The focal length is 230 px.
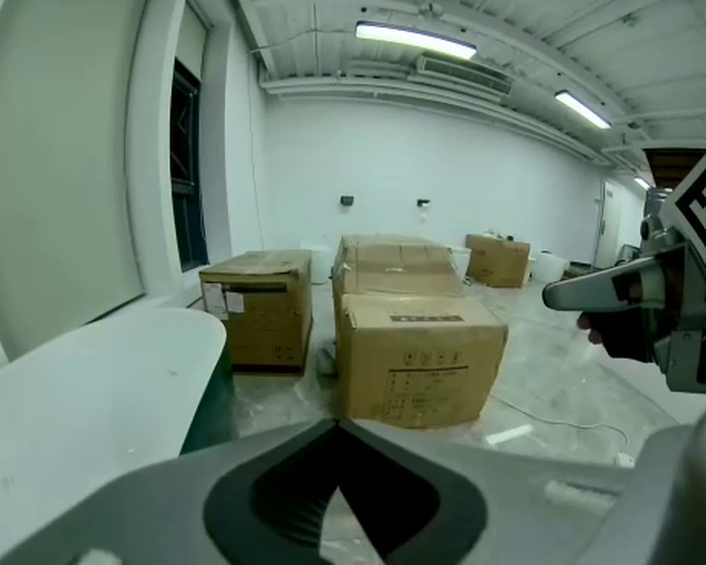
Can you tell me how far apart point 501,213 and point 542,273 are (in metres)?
1.33

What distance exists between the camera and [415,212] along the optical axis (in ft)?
10.62

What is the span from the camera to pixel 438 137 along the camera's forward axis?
3.02 metres

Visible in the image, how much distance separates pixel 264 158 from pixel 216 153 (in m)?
1.18

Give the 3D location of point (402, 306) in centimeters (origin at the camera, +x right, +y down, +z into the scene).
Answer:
(17.3, 8.5, 80.4)

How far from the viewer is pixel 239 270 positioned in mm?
969

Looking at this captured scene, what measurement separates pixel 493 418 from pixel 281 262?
1.24 meters

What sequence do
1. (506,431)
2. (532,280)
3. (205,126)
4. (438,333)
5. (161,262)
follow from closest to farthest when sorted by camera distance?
(438,333) → (506,431) → (161,262) → (205,126) → (532,280)

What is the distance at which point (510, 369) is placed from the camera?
1.14 metres

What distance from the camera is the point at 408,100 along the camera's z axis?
2806mm

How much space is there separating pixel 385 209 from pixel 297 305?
8.485 feet

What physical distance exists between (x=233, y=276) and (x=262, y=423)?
61.7 cm

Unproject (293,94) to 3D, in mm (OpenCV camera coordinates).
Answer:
(-731, -2513, 2592)

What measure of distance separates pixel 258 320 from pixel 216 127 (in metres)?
1.59

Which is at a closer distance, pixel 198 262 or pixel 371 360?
pixel 371 360

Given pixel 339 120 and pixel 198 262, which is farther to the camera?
pixel 339 120

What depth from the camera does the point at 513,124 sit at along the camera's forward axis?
117.81 inches

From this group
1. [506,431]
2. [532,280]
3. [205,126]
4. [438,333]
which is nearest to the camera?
[438,333]

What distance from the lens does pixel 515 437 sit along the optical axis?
70.1 cm

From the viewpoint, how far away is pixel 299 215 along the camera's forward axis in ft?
9.96

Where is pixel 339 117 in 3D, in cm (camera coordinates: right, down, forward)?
(-15.1, -224.2, 282.2)

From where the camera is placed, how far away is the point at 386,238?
1.18 meters

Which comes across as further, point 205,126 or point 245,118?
point 245,118
